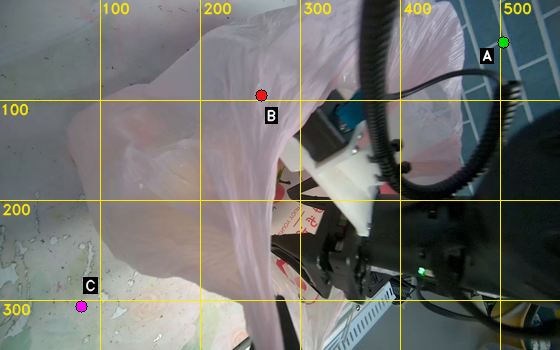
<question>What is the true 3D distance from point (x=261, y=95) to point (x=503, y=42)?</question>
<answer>about 0.610 metres</answer>
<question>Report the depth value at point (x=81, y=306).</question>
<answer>about 0.220 metres</answer>
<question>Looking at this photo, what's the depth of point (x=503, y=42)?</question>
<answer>about 0.396 metres</answer>
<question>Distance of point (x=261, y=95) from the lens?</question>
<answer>about 0.082 metres</answer>
